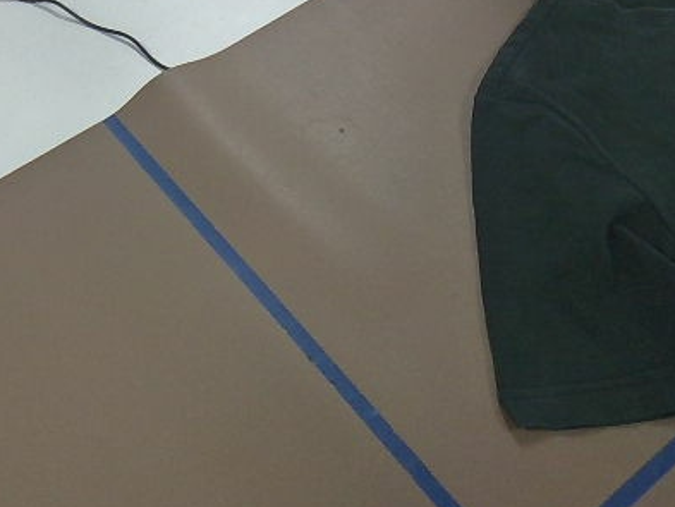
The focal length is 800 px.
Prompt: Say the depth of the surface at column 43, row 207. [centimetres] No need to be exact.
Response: Looks like 52 centimetres.

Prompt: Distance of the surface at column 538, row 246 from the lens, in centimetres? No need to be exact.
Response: That's 51 centimetres.

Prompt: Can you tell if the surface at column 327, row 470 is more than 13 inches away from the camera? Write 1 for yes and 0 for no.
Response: 1

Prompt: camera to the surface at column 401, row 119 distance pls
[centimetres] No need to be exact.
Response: 56 centimetres or so.

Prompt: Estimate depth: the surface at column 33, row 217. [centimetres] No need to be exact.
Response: Around 51 centimetres.

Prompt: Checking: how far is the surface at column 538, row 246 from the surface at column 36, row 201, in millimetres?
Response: I'd say 326 millimetres.

